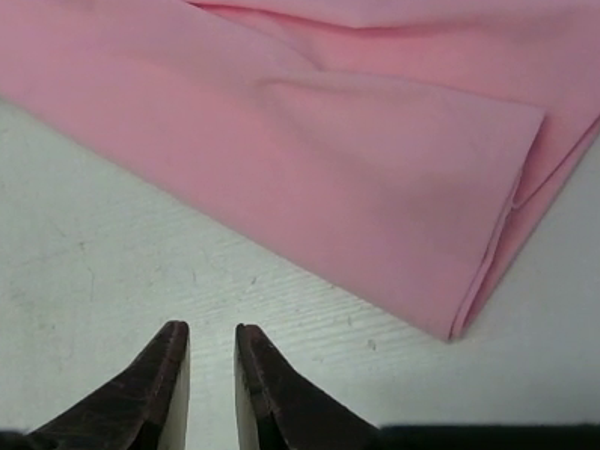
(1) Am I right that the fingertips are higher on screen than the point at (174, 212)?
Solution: no
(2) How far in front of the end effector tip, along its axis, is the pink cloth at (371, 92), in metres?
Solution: 0.186 metres
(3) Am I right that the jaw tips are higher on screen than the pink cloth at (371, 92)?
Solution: no
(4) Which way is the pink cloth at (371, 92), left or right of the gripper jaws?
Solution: right
